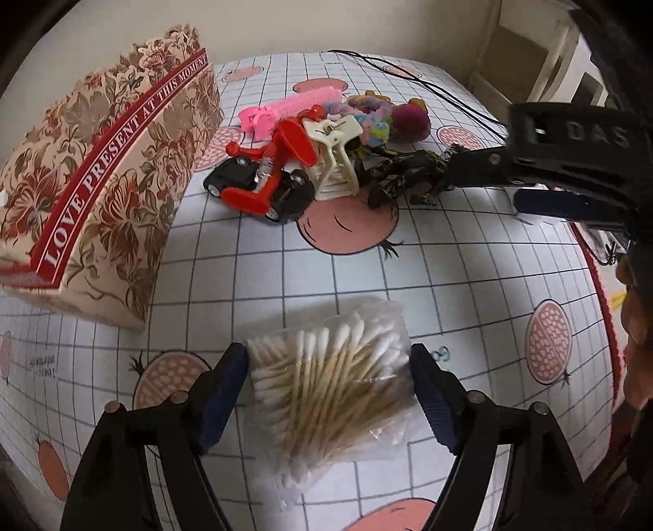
Checking: how far is the spot at (x=292, y=318) from my camera right now, in inches? Digits only. 5.2
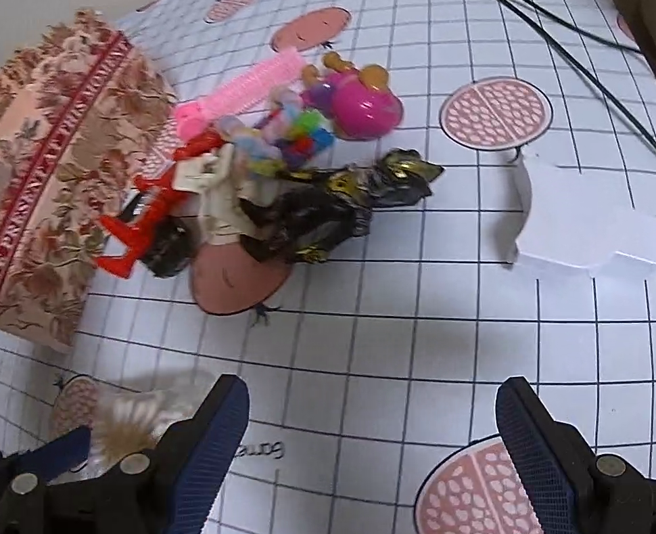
Checking: how far is the spot at (x=48, y=157) from my camera right now, in inches? Digits only. 8.7
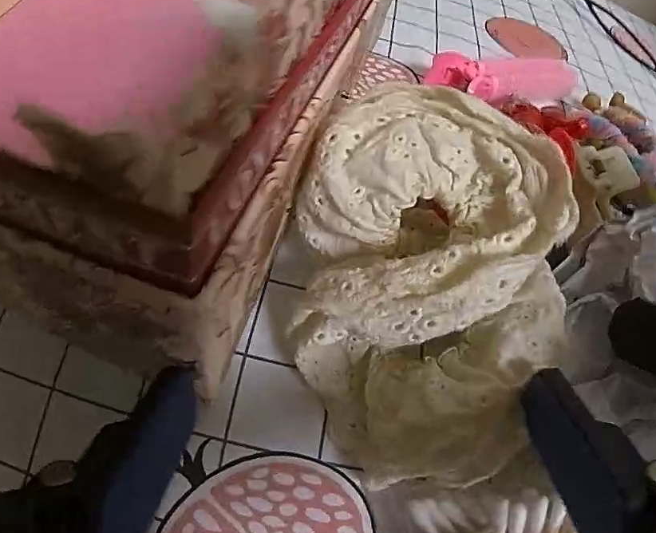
Checking: how far is the spot at (x=332, y=98) from my camera right now, in inches? Digits only. 5.5
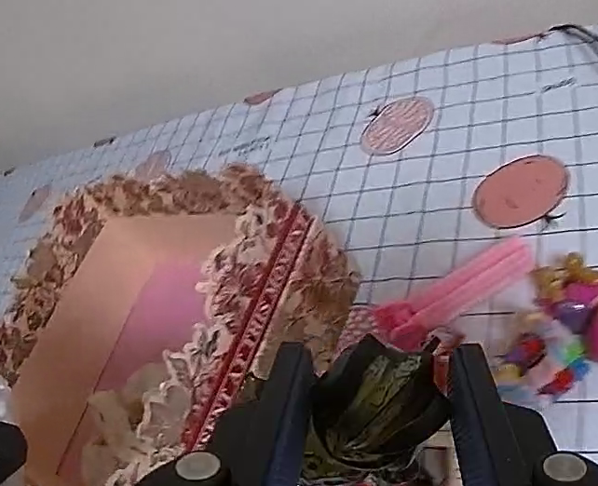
Checking: how far is the spot at (x=386, y=320) from my camera right now, in inches? Digits only. 13.7
